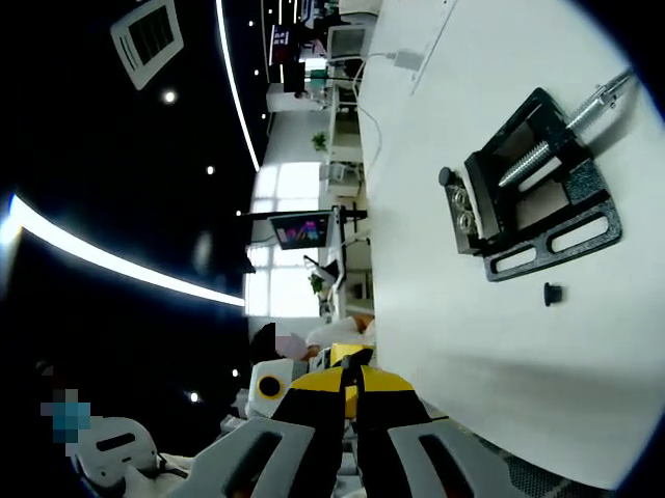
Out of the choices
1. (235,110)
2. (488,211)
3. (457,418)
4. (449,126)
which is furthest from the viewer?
(235,110)

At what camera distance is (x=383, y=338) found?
58.7 cm

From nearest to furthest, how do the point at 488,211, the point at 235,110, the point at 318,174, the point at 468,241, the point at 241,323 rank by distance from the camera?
1. the point at 488,211
2. the point at 468,241
3. the point at 235,110
4. the point at 241,323
5. the point at 318,174

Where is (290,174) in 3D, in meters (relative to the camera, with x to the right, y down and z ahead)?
(-1.285, -2.088, 4.732)

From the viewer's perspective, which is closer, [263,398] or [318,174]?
[263,398]

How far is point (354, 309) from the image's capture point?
6.991 feet

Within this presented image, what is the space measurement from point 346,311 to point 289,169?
3.95 metres

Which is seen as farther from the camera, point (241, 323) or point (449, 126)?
point (241, 323)

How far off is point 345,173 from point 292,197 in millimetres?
1295

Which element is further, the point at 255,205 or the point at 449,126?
the point at 255,205

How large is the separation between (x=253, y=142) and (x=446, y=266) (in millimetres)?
5257

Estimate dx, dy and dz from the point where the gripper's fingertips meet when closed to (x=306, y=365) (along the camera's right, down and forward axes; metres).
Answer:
(-0.049, 0.055, 0.106)

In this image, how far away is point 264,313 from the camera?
4351 millimetres

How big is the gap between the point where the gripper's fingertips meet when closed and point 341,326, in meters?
0.97

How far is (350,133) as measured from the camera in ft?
11.56

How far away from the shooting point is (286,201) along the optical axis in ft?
15.27

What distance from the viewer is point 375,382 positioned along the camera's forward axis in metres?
0.09

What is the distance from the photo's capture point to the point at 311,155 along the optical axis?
15.774 feet

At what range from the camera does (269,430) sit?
4.9 cm

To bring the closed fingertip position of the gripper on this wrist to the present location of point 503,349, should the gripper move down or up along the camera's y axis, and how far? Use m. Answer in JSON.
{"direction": "down", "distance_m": 0.022}

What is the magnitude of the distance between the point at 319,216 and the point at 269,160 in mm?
4929

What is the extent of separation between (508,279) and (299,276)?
176.85 inches

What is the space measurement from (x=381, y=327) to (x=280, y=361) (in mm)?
425

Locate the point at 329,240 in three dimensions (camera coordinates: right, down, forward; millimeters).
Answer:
(-74, -114, 1035)

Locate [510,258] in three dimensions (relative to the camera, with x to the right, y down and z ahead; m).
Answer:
(0.155, -0.005, 0.165)

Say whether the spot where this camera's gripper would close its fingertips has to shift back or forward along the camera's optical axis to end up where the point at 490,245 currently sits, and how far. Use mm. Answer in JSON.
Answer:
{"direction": "forward", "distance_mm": 42}

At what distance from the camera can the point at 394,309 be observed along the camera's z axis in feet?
1.66
